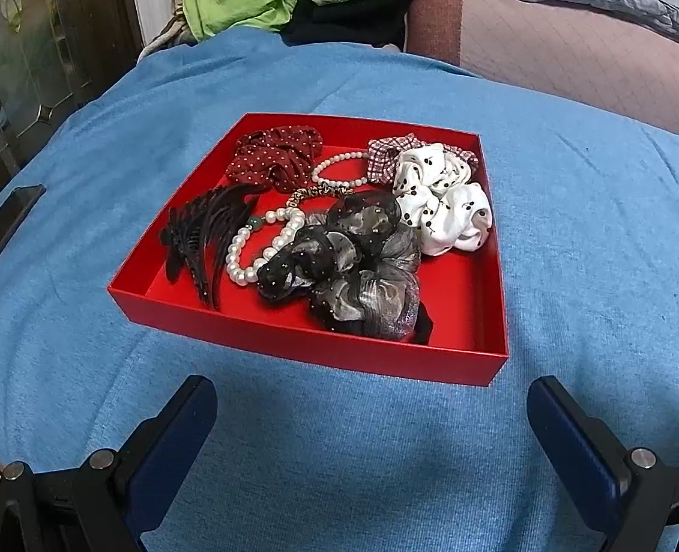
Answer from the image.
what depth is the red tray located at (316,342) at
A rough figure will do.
~7 inches.

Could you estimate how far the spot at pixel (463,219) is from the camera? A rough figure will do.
~9 inches.

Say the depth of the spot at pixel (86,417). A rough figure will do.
~7 inches.

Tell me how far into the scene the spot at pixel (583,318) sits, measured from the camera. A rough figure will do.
~8 inches.

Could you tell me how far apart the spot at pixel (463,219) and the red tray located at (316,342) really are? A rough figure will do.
~5 inches.

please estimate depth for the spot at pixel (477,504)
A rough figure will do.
~6 inches.

